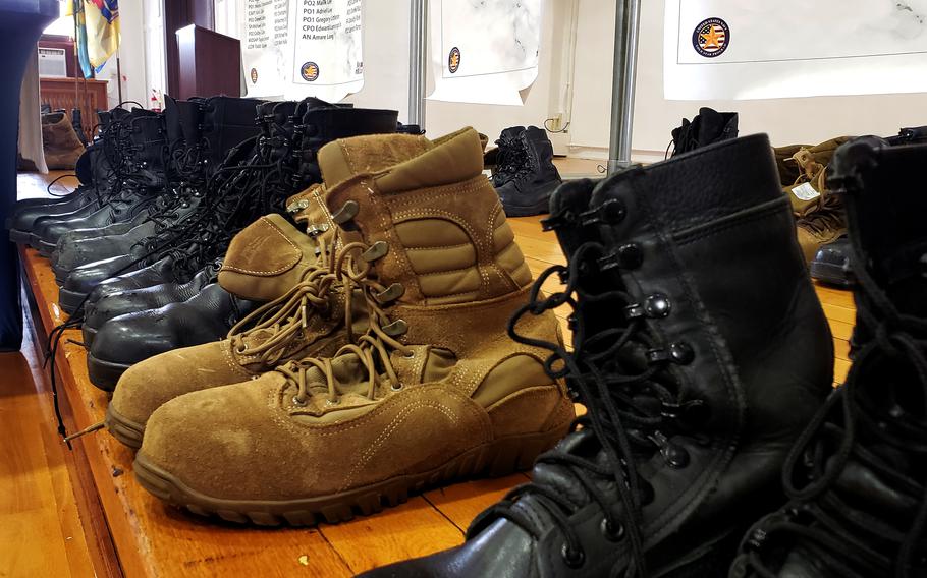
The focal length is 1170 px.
1. In this photo, does the boot sole at [352, 499] lie less than 0.34 m from the point the shot was taken from?
no
2. From this vantage point, how far off is the point at [689, 434] in m?
about 0.657 m
3. what is distance of the black combat boot at [142, 328] to the camera
Answer in m.
about 0.987 m
